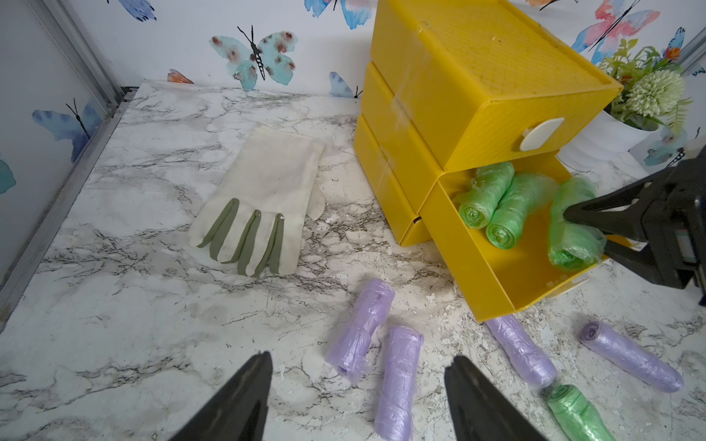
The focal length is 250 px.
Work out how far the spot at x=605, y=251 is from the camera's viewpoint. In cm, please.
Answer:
22.3 cm
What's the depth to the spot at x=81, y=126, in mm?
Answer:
419 mm
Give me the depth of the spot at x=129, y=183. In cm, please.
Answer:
35.7 cm
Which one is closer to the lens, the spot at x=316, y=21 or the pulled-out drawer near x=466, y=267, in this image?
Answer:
The pulled-out drawer near x=466, y=267
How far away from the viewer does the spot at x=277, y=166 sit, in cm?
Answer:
41.0 cm
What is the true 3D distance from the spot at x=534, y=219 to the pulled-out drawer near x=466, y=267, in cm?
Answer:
12.8 cm
